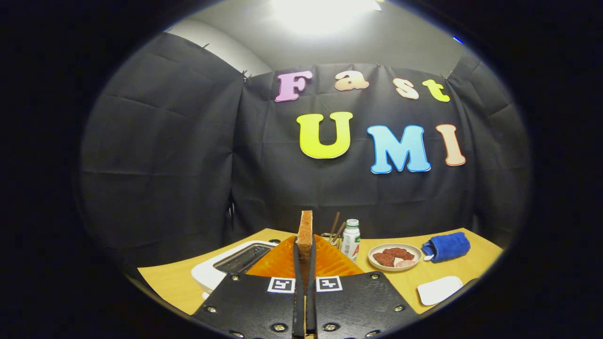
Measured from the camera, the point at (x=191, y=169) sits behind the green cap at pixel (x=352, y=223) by 23 cm.
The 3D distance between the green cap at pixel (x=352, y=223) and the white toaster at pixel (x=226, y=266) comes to 34 cm.
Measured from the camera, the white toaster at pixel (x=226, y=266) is 20 cm away.
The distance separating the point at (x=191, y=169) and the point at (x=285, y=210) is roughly 57 cm.
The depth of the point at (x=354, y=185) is 73 cm.
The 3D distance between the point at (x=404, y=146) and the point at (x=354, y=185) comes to 37 cm.
